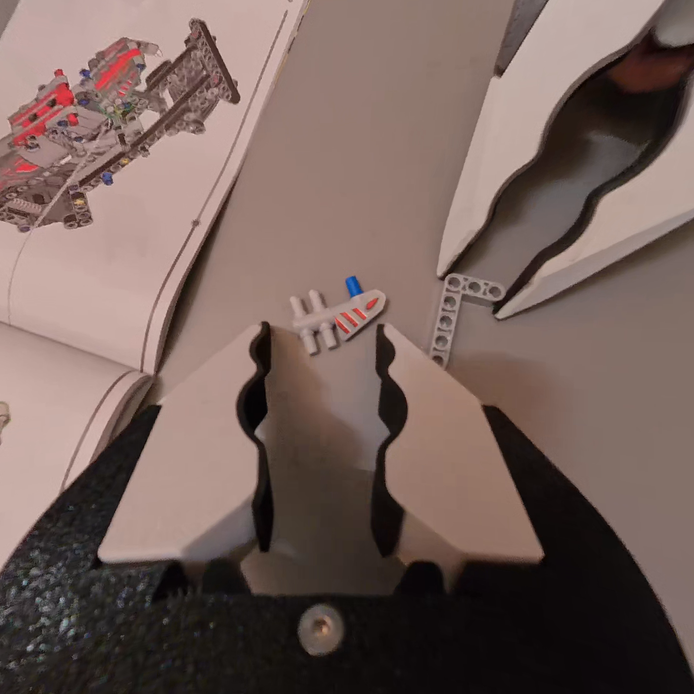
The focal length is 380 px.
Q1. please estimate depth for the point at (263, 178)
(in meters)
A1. About 0.17 meters from the camera.

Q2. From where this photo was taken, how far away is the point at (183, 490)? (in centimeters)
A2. 7 centimeters or so.

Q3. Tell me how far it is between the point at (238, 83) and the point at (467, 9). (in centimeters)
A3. It's about 11 centimeters.

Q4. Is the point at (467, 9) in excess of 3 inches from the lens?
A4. yes

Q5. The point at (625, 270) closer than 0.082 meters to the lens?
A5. no

